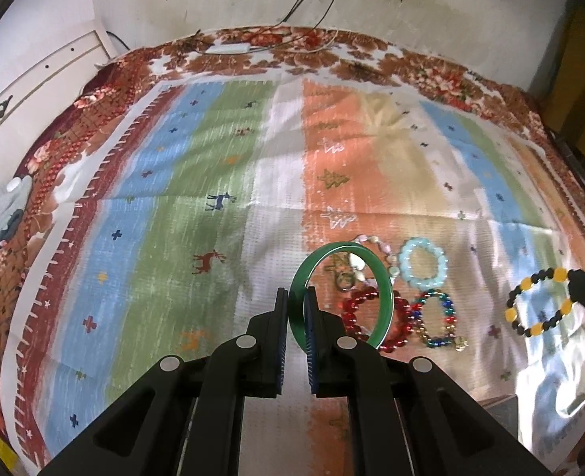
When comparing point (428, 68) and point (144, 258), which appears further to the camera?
point (428, 68)

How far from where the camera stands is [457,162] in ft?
1.193

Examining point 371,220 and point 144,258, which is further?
point 371,220

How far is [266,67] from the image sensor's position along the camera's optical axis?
55.1 cm

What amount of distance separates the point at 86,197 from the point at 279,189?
310 millimetres

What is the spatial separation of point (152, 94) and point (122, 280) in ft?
1.646

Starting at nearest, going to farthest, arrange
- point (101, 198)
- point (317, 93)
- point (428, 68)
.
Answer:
point (101, 198), point (317, 93), point (428, 68)

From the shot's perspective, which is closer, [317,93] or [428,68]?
[317,93]

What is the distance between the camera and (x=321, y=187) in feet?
1.009

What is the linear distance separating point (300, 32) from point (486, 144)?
698mm

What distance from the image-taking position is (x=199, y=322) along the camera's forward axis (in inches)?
7.96

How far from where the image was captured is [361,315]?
8.57 inches

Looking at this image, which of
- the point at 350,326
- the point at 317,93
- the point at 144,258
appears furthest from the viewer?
the point at 317,93

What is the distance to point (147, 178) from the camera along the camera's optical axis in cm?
30.1

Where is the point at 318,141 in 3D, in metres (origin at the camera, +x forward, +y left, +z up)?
(0.361, -0.040, 0.151)

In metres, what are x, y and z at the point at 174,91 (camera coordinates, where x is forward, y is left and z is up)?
(0.467, 0.288, 0.354)

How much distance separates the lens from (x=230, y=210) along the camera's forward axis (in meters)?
0.276

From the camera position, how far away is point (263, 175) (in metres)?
0.311

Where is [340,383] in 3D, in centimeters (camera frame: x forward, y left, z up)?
(6.4, -1.4, -4.4)

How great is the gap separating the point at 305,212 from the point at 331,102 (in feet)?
0.969

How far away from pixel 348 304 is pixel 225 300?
11.5cm

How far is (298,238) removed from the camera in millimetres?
262

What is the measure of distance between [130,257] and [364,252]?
0.246 meters
